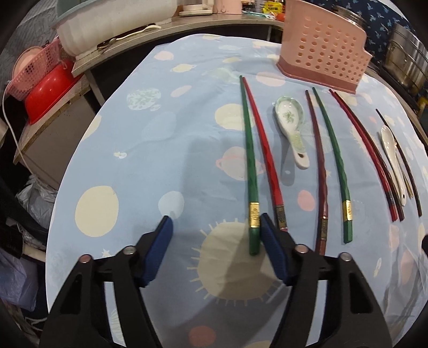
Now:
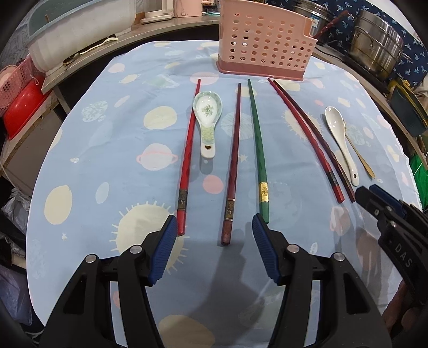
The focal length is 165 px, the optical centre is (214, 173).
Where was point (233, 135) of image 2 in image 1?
[316, 147]
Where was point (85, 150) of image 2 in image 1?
[136, 144]
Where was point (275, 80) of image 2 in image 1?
[335, 91]
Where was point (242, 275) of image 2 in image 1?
hidden
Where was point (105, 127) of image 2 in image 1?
[163, 118]
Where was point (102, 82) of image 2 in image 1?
[148, 69]
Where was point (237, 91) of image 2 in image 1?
[306, 99]
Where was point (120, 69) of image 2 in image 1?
[169, 57]
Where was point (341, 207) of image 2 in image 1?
[394, 225]
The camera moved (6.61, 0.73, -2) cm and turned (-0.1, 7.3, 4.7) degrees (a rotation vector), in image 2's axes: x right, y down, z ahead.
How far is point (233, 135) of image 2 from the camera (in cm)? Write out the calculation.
Match in image 1: (316, 147)
Lens distortion: too large to triangulate
Estimated depth ≈ 18.6 cm
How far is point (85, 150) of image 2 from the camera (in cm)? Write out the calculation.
Match in image 1: (136, 144)
Lens distortion: too large to triangulate
Estimated depth ≈ 16.9 cm
